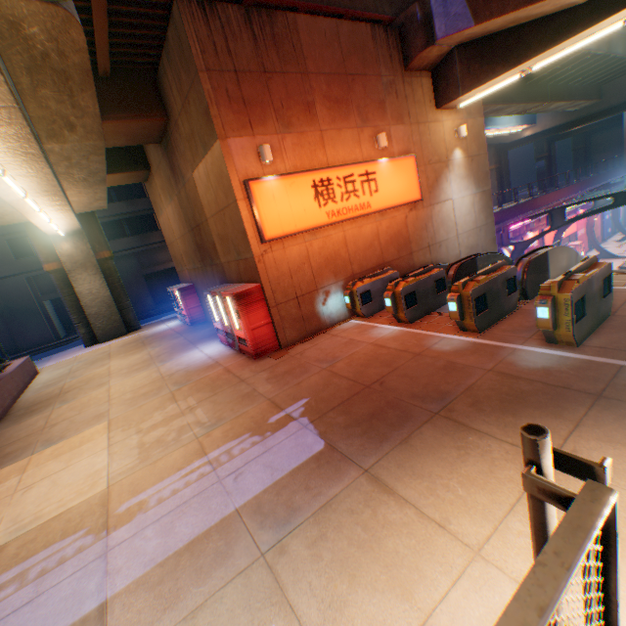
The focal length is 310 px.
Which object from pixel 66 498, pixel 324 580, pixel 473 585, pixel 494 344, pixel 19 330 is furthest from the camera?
pixel 19 330

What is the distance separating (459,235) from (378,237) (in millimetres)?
4795

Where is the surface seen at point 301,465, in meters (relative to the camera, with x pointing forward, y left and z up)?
(4.46, 0.16, -2.17)

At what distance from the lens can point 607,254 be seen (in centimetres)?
2853

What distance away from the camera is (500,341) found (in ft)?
20.9

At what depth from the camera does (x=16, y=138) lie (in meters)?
6.05

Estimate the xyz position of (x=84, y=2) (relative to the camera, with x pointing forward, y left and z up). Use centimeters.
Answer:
(727, 531, 722)

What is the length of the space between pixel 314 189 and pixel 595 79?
33.4 metres

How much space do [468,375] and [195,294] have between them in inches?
550

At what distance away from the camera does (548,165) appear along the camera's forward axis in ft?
152

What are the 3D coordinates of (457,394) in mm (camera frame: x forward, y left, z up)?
(5090, -2346, -1328)

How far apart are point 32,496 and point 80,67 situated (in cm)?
831

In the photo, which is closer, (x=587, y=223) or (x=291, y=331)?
(x=291, y=331)

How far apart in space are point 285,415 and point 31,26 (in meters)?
8.19

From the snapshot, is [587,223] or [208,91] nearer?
[208,91]

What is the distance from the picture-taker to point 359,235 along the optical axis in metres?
10.5

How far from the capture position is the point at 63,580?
12.0ft

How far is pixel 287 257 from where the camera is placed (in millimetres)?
9125

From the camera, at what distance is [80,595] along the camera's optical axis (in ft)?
11.2

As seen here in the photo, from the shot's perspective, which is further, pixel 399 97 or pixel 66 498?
pixel 399 97

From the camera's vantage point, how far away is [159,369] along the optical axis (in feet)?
34.6

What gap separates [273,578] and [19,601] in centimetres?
305

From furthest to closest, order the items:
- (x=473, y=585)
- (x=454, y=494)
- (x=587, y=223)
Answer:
1. (x=587, y=223)
2. (x=454, y=494)
3. (x=473, y=585)
